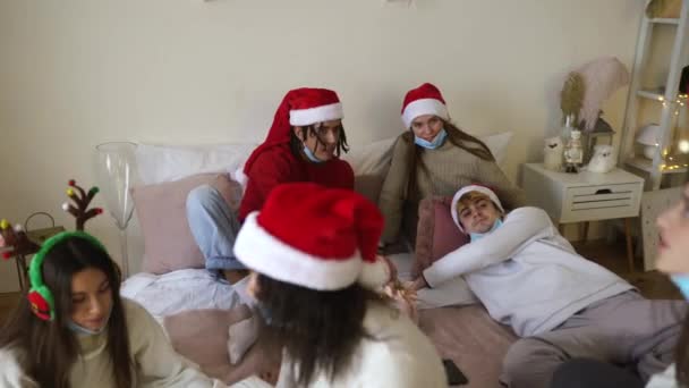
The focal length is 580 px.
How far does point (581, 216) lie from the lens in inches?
104

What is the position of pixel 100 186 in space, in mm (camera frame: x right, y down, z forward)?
(-981, -30, 2342)

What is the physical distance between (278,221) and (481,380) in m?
0.88

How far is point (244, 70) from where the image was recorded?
2400 millimetres

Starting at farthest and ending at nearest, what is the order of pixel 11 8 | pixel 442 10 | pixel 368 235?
pixel 442 10
pixel 11 8
pixel 368 235

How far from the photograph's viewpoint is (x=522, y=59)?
2.76 m

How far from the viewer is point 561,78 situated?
2.84m

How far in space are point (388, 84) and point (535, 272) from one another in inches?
43.1

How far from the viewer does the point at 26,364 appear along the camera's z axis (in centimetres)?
128

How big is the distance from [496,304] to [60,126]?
5.84 ft

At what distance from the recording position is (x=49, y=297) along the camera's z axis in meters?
1.24

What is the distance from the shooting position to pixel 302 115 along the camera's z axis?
2121mm

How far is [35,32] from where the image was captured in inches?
85.2

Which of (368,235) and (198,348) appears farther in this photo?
(198,348)

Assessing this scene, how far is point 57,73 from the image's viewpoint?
2229mm

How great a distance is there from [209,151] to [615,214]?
185cm

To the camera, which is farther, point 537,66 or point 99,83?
point 537,66

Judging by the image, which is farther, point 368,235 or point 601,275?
point 601,275

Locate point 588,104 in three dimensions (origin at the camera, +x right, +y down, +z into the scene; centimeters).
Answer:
(113, -41, 269)

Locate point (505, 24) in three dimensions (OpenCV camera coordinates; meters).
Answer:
(0.74, -0.78, 2.68)

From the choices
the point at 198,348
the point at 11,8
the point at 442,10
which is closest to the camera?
the point at 198,348

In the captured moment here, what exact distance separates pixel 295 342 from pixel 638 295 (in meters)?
1.25

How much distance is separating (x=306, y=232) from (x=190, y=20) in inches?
61.3
